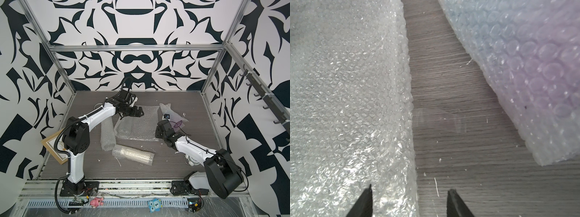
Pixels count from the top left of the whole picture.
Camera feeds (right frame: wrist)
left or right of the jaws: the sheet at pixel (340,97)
It's left for the sheet at pixel (340,97).

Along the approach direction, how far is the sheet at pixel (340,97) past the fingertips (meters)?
It's 0.126 m.

